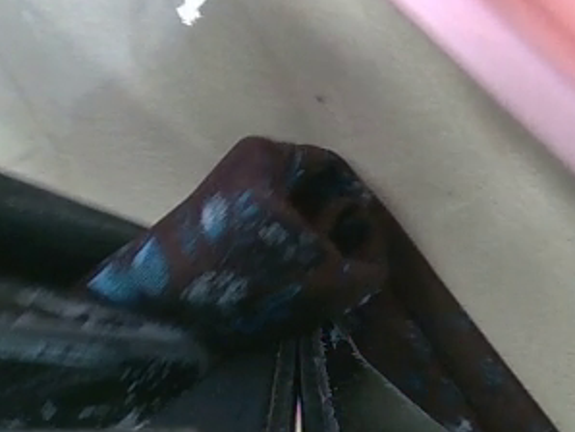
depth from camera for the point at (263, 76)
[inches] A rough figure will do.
6 in.
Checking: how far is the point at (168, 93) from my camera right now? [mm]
165 mm.
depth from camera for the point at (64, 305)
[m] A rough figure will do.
0.09 m.
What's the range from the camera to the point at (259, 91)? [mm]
158 mm.
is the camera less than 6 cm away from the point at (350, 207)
No.
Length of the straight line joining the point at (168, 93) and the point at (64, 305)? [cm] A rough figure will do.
9 cm.
